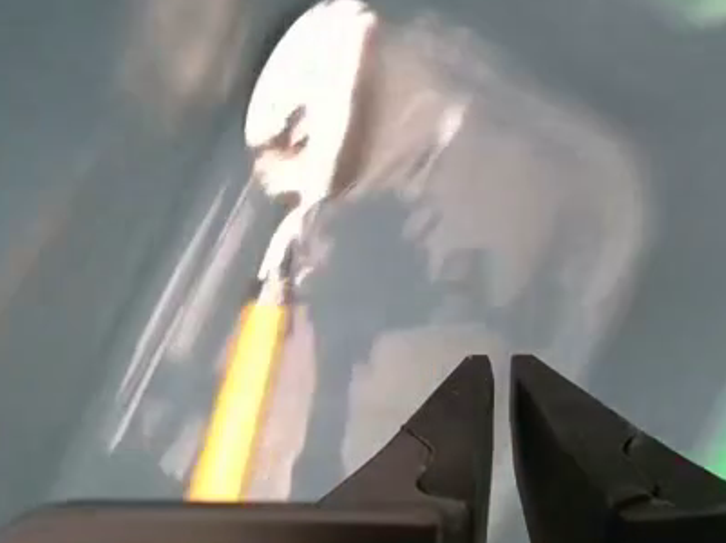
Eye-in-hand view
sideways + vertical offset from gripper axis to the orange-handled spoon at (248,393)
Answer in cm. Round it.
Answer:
The in-plane displacement from the gripper axis to the orange-handled spoon at (248,393) amounts to 8 cm to the left and 5 cm down.
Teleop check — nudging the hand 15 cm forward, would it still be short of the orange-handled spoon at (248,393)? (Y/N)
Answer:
N
